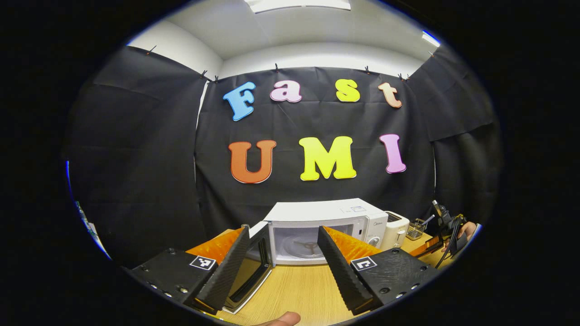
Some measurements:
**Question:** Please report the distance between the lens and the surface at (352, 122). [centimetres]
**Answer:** Somewhere near 87 cm.

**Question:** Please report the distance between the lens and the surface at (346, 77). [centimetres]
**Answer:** Somewhere near 91 cm.

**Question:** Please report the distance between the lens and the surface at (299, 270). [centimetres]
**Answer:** Somewhere near 38 cm.

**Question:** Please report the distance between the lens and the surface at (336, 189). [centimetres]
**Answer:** Somewhere near 82 cm.

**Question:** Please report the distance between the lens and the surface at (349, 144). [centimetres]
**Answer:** Somewhere near 85 cm.

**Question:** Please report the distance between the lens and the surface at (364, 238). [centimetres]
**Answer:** Somewhere near 35 cm.

